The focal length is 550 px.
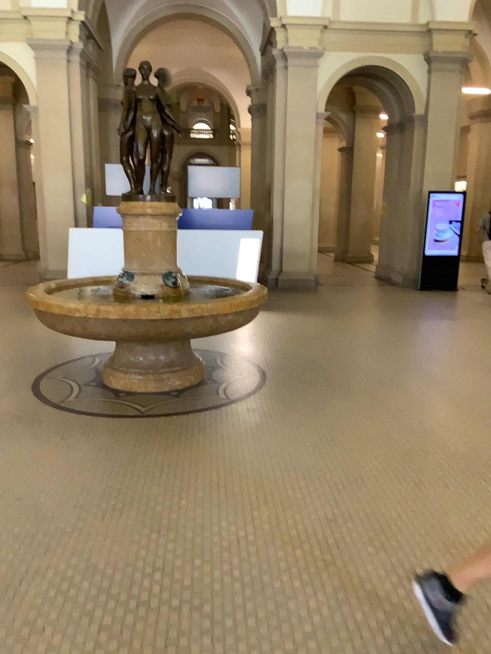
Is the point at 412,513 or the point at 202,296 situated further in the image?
the point at 202,296

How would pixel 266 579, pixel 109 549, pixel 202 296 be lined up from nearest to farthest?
pixel 266 579, pixel 109 549, pixel 202 296

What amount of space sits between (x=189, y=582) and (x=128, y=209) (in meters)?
2.96

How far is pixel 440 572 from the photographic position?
2195mm

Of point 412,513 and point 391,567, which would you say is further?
point 412,513

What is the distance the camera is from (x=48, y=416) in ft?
12.6

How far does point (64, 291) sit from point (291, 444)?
2435mm

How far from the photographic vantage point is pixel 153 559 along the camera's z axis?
2289 mm

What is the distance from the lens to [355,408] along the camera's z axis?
4.06 m

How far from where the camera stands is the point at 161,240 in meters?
4.41

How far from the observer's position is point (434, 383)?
466 cm

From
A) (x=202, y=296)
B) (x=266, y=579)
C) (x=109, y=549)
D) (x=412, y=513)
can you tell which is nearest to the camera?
(x=266, y=579)

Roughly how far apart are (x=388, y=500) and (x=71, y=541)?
154cm

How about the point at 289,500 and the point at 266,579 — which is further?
the point at 289,500

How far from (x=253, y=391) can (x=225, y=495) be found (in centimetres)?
166

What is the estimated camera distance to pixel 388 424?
3.78 metres

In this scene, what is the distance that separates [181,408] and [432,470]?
1795 millimetres

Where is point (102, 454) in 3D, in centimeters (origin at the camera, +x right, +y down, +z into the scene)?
(-86, 78, 326)

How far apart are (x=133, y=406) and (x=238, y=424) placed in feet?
2.74

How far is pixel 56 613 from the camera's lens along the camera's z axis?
6.51 ft

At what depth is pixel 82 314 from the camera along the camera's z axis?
3908 mm

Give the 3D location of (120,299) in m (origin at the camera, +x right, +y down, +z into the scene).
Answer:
(-1.02, -0.21, 4.40)

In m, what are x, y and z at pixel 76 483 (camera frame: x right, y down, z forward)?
(-0.91, 0.85, 2.92)
